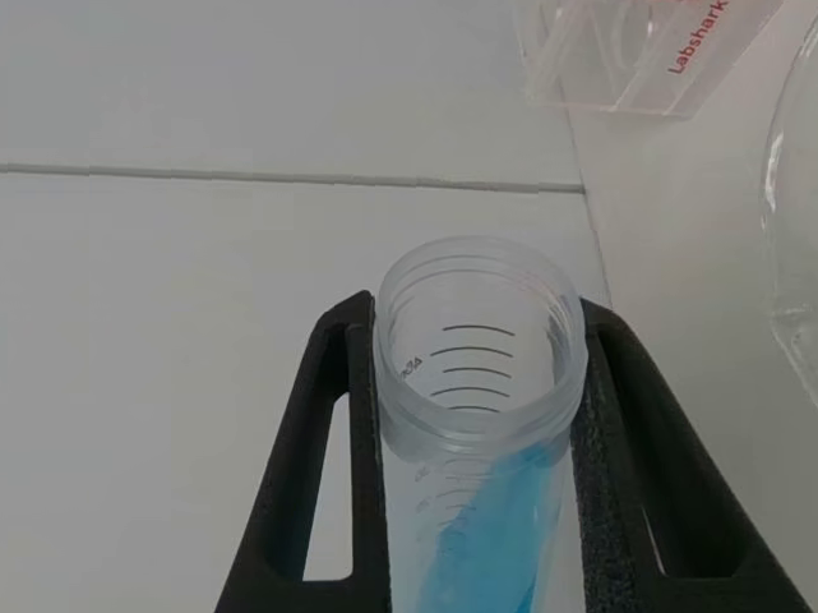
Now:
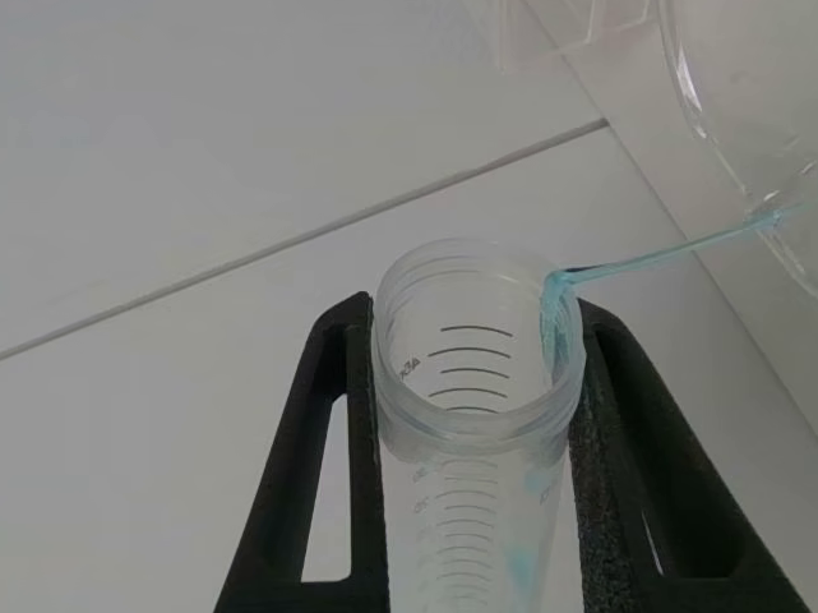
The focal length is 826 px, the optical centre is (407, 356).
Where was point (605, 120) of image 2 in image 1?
[582, 187]
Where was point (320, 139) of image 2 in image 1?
[317, 90]
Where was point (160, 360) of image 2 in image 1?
[76, 236]
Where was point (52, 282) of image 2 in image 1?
out of view
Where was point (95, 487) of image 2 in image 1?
out of view
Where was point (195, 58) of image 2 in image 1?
out of view
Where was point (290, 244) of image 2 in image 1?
[251, 177]
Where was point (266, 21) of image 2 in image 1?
out of view
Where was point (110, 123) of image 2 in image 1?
out of view
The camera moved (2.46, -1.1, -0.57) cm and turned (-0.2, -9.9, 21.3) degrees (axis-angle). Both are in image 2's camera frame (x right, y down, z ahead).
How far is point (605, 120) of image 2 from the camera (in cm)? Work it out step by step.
Match in image 1: (582, 187)
Lens distortion: small
With the camera's turn undone = (582, 187) rotated by (0.2, 9.9, -21.3) degrees = (656, 95)
Shift in x = 656 - 605 = 51 px
Pixels from centre = 656 - 407 = 249 px
Depth = (focal length * move right - pixels from centre * move ahead) / shift = (826 * 2.46 - 249 * (-0.57)) / 51 = (2031.96 - (-141.93)) / 51 = 2173.89 / 51 = 42.6 cm
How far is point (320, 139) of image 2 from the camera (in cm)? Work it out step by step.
Match in image 1: (317, 90)
Lens distortion: small
With the camera's turn undone = (317, 90) rotated by (0.2, 9.9, -21.3) degrees = (367, 115)
Shift in x = 367 - 320 = 47 px
Pixels from centre = 367 - 407 = -40 px
Depth = (focal length * move right - pixels from centre * move ahead) / shift = (826 * 2.46 - (-40) * (-0.57)) / 47 = (2031.96 - 22.8) / 47 = 2009.16 / 47 = 42.7 cm
